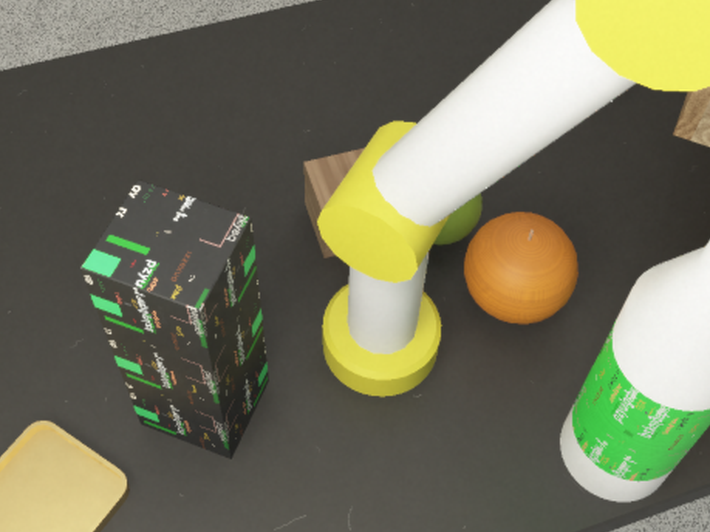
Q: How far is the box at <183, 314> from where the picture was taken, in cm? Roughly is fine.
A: 51cm
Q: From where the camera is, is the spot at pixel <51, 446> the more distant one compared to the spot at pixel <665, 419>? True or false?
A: true
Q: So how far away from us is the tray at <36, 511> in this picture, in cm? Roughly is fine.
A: 65cm
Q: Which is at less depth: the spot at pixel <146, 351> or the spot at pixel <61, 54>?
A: the spot at pixel <146, 351>
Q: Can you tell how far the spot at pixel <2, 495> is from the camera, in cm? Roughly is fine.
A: 66cm
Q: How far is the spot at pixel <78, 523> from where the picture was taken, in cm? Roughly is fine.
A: 65cm
